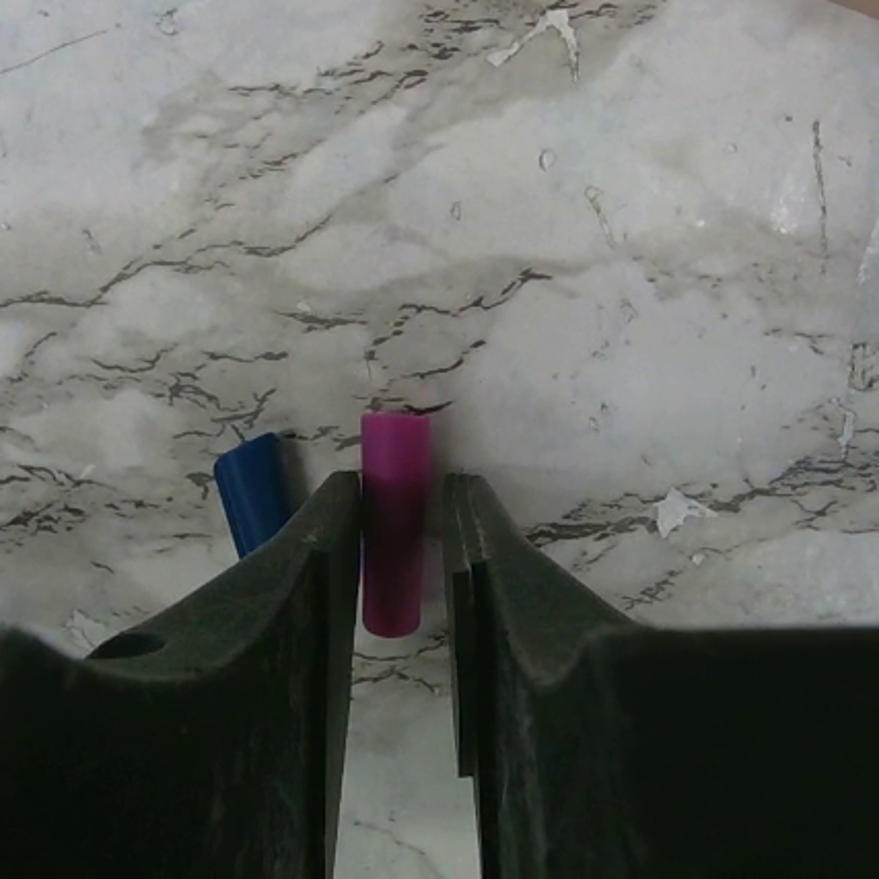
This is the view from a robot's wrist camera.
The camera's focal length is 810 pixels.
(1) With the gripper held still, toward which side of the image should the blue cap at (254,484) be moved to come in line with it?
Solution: Right.
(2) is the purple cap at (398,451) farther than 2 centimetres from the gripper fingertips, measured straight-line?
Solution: No.
